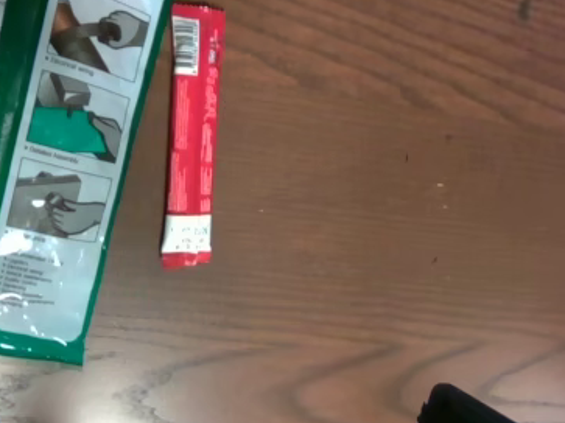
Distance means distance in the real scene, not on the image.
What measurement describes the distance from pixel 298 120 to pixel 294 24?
0.06 meters

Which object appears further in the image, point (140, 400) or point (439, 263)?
point (439, 263)

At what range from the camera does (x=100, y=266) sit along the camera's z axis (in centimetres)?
28.7

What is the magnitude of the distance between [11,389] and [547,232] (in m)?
0.43

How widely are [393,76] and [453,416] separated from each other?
309 millimetres

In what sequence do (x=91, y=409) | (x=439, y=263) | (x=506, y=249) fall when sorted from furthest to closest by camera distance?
(x=506, y=249) → (x=439, y=263) → (x=91, y=409)

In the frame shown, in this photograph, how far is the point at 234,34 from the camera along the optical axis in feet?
1.02

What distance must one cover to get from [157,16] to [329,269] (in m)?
0.20

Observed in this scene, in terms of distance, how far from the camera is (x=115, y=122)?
0.28 meters

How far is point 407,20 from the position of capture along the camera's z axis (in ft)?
1.19

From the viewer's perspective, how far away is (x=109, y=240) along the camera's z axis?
0.976 feet

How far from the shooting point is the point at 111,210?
284 millimetres

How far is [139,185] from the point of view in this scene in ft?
0.98

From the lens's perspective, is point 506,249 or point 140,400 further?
point 506,249

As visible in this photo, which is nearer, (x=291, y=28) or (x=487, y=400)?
(x=291, y=28)

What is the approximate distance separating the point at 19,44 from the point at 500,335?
1.401 feet

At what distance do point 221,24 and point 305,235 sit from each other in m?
0.15

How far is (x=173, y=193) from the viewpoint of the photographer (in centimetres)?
30.1

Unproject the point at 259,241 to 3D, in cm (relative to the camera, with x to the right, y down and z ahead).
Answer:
(-1.7, 2.1, 34.2)

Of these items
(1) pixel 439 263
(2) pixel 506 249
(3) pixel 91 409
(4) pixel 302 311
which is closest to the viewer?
(3) pixel 91 409

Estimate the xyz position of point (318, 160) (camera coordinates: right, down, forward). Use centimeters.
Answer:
(2.2, -3.4, 35.1)

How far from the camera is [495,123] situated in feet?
1.35

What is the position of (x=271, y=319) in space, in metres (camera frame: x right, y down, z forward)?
(-0.009, 0.076, 0.357)
